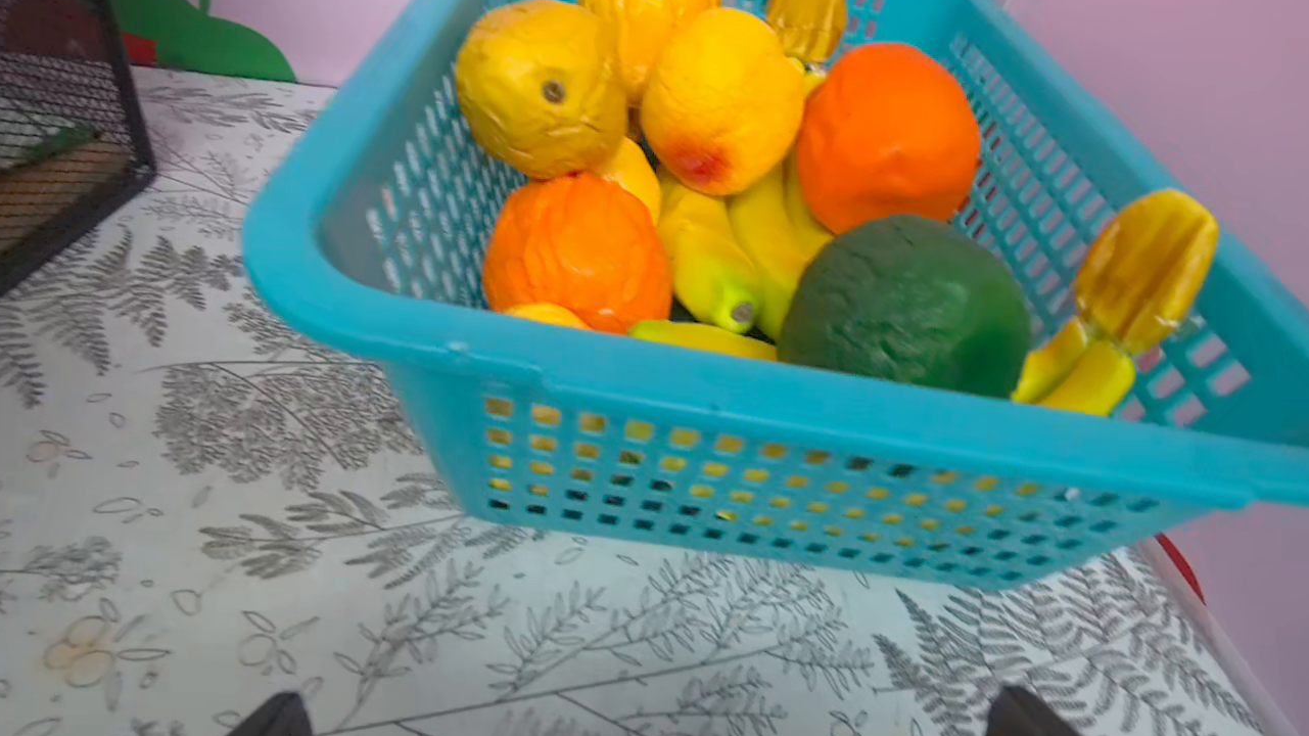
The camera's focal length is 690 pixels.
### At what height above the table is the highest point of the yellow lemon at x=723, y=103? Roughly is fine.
Approx. 4 inches

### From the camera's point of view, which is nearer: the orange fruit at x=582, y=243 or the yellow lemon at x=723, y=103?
The orange fruit

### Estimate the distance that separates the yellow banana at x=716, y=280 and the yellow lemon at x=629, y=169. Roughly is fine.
Approx. 2 inches

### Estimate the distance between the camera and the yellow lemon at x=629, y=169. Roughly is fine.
Approx. 11 inches

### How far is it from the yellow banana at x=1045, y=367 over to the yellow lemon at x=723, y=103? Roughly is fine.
Approx. 6 inches

